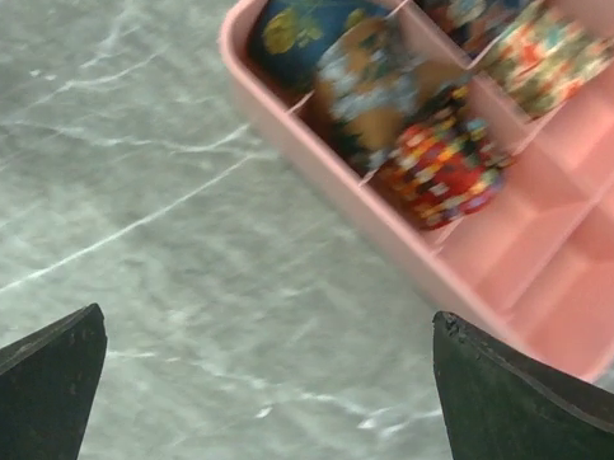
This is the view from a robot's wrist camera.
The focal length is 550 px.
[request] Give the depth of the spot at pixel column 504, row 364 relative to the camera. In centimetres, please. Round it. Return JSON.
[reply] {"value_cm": 10}
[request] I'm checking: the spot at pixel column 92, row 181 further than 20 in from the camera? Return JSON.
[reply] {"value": false}
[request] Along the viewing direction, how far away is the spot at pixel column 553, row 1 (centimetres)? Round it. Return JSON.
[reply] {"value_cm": 40}
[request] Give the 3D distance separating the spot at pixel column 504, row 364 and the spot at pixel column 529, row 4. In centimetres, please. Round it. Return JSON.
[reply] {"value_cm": 33}
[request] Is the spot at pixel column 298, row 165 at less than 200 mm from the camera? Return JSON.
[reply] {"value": false}
